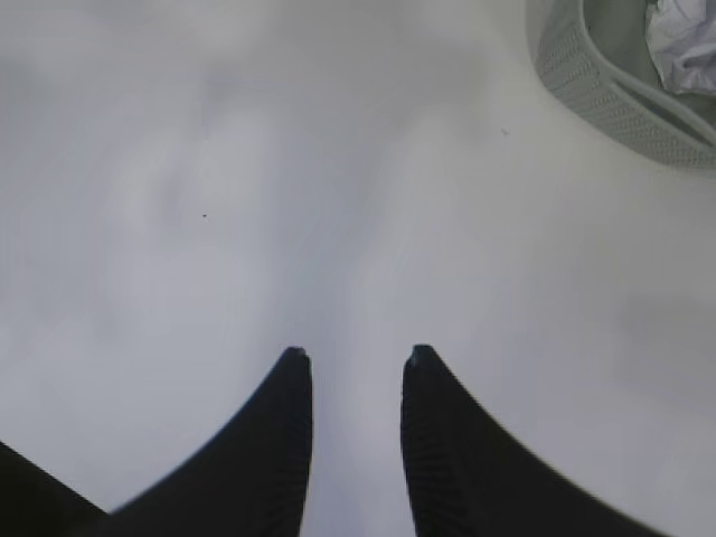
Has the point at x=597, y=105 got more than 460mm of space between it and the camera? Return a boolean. false
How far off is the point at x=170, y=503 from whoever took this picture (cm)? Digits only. 6.6
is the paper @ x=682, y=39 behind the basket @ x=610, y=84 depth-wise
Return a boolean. true
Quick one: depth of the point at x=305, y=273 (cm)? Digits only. 34.6
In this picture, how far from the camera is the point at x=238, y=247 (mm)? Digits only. 344
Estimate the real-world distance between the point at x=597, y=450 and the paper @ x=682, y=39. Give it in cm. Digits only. 26.0
